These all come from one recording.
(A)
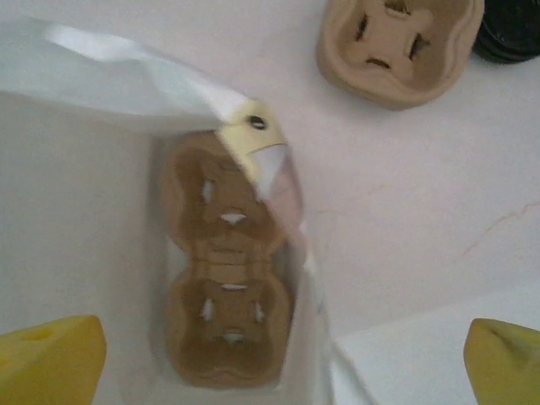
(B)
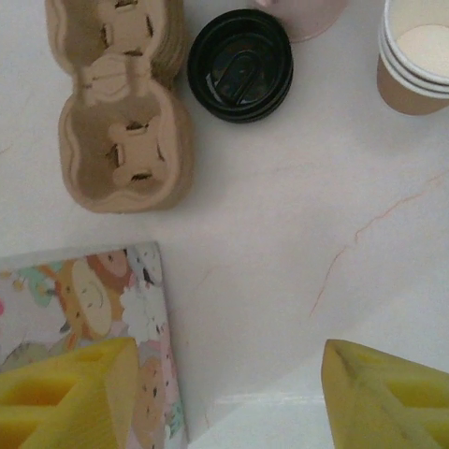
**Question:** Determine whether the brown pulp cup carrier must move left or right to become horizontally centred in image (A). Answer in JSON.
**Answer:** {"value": "left"}

